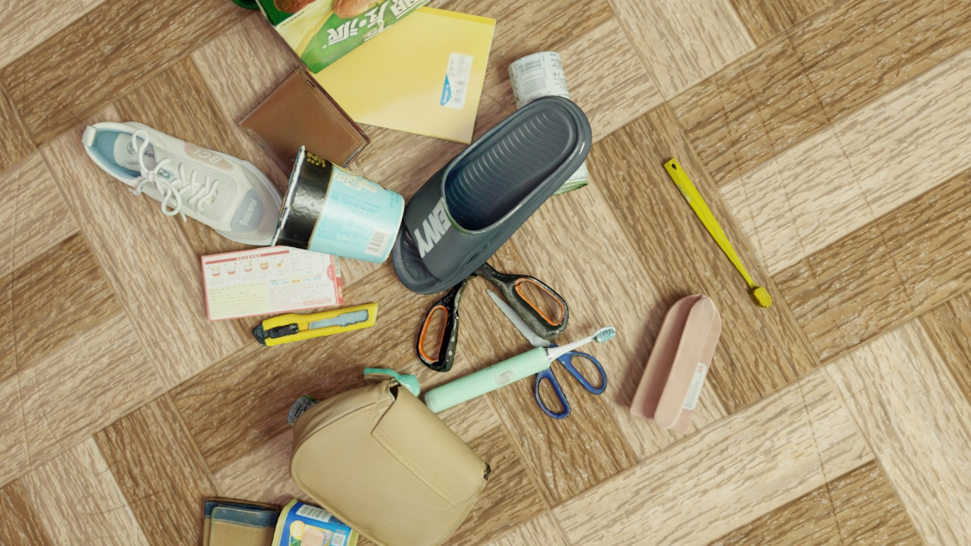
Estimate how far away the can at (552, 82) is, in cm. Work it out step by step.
Edge pixels: (530, 54), (565, 193)
Physical span across the view: about 15.4 cm
Span in the image = sqrt((565 - 530)^2 + (193 - 54)^2) = 143 px
Focal length: about 700 px
Distance = focal length * physical span / span in the image = 700 * 15.4 / 143 = 75.4 cm
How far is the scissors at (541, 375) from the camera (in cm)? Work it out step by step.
Edge pixels: (487, 290), (569, 415)
Physical span across the view: about 16.6 cm
Span in the image = sqrt((569 - 487)^2 + (415 - 290)^2) = 149 px
Distance = focal length * physical span / span in the image = 700 * 16.6 / 149 = 78.0 cm
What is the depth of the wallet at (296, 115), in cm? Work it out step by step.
Edge pixels: (272, 89), (345, 166)
Physical span across the view: about 12.0 cm
Span in the image = sqrt((345 - 272)^2 + (166 - 89)^2) = 106 px
Distance = focal length * physical span / span in the image = 700 * 12.0 / 106 = 79.2 cm
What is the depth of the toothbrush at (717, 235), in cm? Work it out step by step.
Edge pixels: (668, 160), (767, 306)
Physical span across the view: about 19.0 cm
Span in the image = sqrt((767 - 668)^2 + (306 - 160)^2) = 176 px
Distance = focal length * physical span / span in the image = 700 * 19.0 / 176 = 75.6 cm
